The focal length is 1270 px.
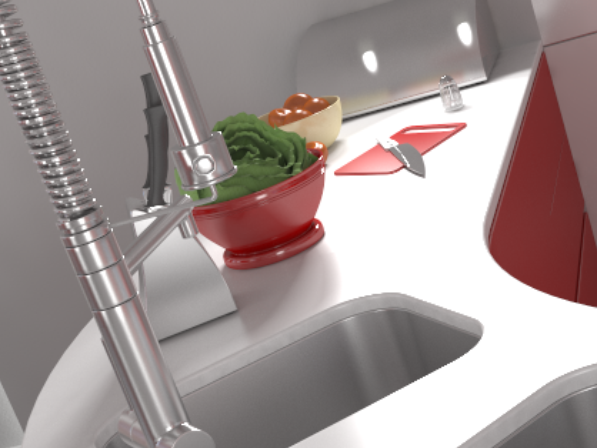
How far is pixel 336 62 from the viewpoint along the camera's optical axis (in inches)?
107

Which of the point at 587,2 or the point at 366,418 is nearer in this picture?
the point at 366,418

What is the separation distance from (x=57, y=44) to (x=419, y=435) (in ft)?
7.09

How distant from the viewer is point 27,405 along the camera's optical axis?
3.50m

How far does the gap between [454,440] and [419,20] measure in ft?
5.51

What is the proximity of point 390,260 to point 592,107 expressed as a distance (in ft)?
4.34

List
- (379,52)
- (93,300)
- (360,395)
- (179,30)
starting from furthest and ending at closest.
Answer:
1. (179,30)
2. (379,52)
3. (360,395)
4. (93,300)

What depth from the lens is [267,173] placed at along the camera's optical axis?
6.05ft

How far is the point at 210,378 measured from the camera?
1535mm

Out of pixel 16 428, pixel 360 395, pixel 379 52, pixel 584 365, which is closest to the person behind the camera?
pixel 584 365

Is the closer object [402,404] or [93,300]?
[93,300]

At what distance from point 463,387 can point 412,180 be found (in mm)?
845

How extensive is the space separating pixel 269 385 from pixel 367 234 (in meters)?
0.36

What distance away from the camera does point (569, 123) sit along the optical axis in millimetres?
2880

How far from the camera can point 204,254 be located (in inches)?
65.8

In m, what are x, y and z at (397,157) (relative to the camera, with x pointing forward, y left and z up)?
(2.18, -0.17, 0.11)

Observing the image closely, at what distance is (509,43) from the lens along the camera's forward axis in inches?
112

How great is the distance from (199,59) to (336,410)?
1.59 metres

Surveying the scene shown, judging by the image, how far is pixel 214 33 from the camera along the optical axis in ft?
9.88

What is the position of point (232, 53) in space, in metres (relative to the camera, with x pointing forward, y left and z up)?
(3.02, 0.15, 0.40)

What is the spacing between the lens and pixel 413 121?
8.06ft

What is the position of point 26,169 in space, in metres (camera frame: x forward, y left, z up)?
(3.25, 0.68, 0.13)

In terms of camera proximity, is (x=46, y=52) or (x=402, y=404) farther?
(x=46, y=52)
